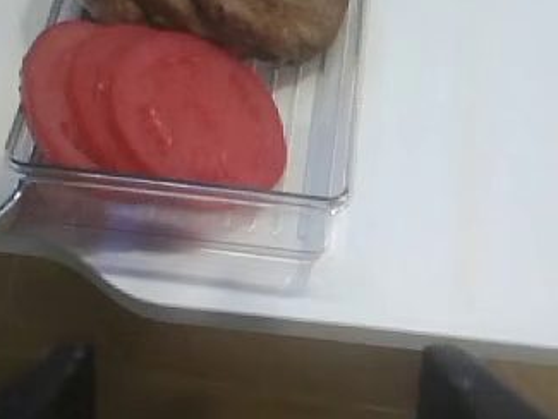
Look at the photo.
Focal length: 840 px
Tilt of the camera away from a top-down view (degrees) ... 31
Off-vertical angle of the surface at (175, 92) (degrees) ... 55
